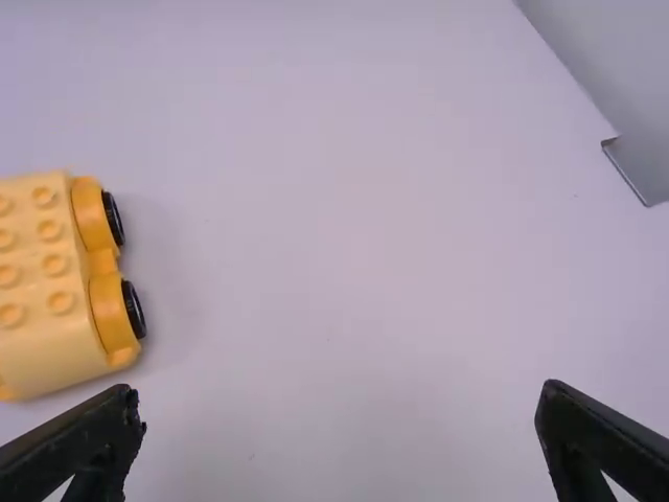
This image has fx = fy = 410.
The gap between the jaw tips and the yellow lego build @ (73,328) is about 11cm.
